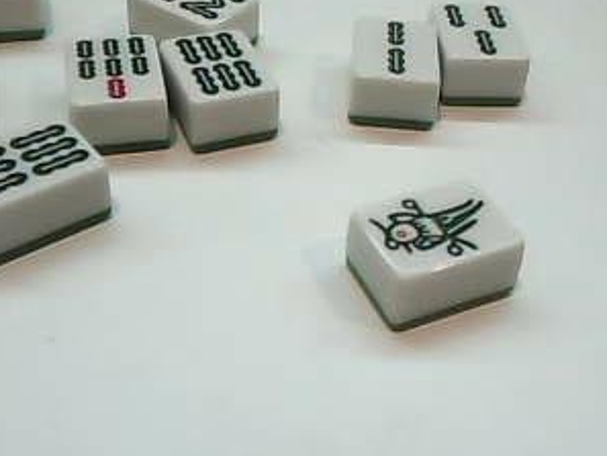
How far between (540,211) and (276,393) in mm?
117

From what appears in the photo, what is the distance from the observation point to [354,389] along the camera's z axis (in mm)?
256

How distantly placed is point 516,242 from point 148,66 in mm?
144

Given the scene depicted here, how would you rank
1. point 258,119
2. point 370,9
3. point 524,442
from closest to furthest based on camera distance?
point 524,442 < point 258,119 < point 370,9

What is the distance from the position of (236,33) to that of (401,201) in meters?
0.109

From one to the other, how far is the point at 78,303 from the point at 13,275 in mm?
23

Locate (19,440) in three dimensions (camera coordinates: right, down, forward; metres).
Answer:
(-0.070, 0.052, 0.239)

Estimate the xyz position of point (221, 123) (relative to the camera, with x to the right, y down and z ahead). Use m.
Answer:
(-0.028, -0.036, 0.322)

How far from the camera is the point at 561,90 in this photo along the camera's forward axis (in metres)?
0.369

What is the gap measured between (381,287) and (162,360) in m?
0.064

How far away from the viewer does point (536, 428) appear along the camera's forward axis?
0.818 feet

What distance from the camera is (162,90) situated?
1.040 ft

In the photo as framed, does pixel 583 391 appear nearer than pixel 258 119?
Yes

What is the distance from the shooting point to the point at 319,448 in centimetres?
24.1

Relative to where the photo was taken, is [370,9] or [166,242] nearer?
[166,242]

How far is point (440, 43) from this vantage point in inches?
13.92

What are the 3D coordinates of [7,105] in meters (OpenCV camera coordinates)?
(-0.109, -0.045, 0.344)

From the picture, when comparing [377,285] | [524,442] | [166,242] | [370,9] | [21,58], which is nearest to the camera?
[524,442]

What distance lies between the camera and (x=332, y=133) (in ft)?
1.114

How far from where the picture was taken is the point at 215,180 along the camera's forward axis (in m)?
0.316

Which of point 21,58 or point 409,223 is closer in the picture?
point 409,223

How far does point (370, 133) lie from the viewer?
0.341 metres

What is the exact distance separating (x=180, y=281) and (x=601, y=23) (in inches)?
9.48
